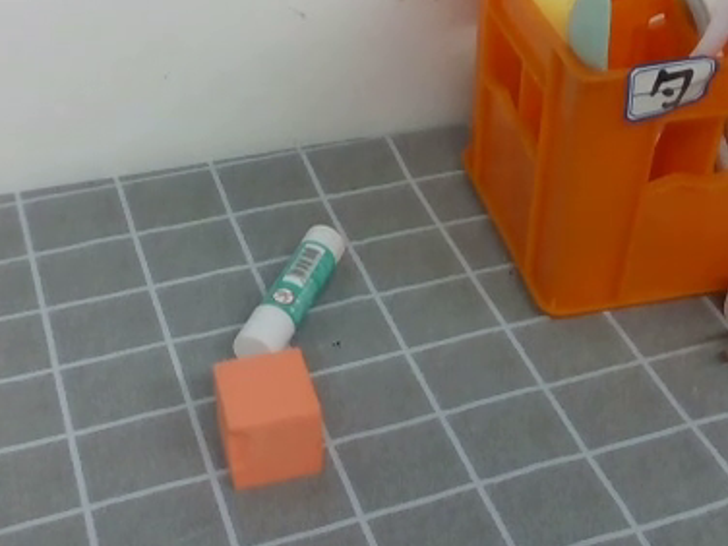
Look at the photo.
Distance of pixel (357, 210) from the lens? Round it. I'd say 61cm.
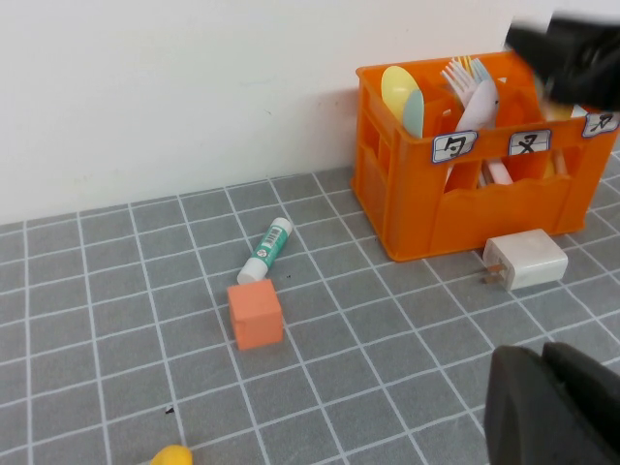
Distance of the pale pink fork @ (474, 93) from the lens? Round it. I'd say 51cm.
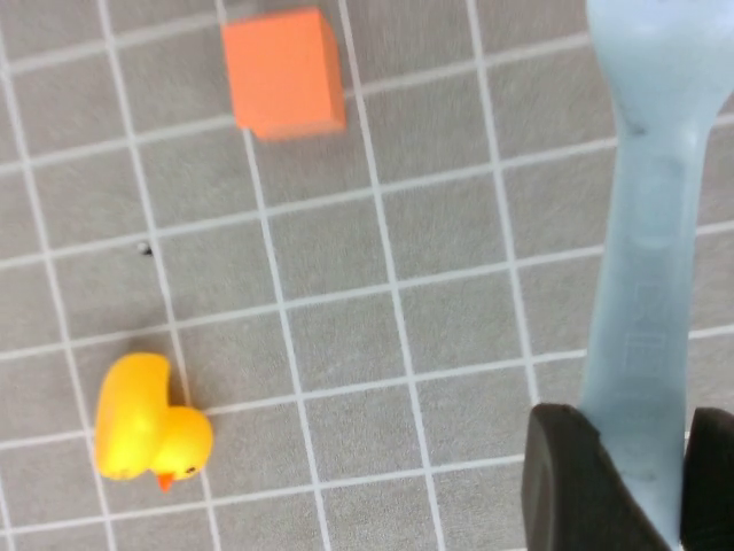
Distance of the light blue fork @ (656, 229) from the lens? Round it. I'd say 11cm.
